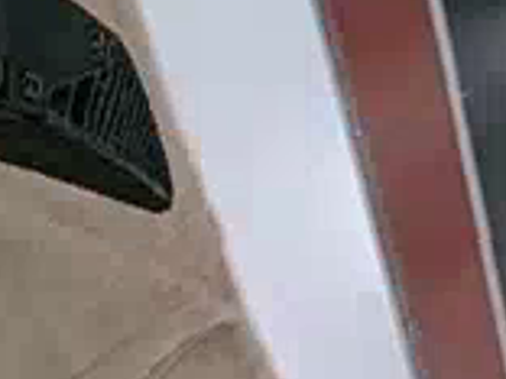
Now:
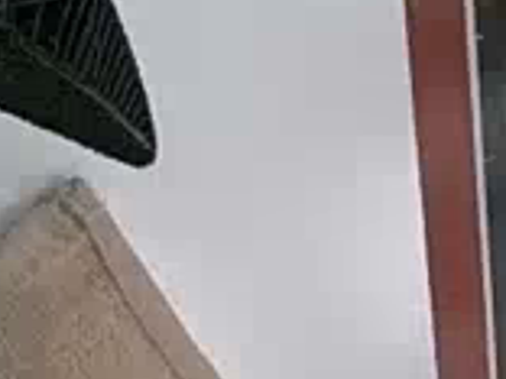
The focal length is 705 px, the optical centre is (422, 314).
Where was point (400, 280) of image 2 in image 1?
[322, 158]
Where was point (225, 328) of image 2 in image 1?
hidden
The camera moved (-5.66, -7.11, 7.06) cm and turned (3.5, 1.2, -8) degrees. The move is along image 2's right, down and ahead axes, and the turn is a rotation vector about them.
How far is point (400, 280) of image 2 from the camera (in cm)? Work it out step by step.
In image 1: (322, 158)
Lens distortion: small
With the camera's turn undone = (322, 158) rotated by (-3.5, -1.2, 8) degrees = (328, 189)
Parallax in y = 189 - 280 = -91 px
Pixels from centre = 189 - 314 = -125 px
Depth = (focal length * move down - pixels from centre * move ahead) / parallax = (705 * (-7.11) - (-125) * 7.06) / (-91) = (-5012.55 - (-882.5)) / (-91) = -4130.05 / (-91) = 45.4 cm
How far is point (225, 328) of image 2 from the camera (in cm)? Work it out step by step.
In image 1: hidden, so can't triangulate
Estimated depth ~ 30.4 cm
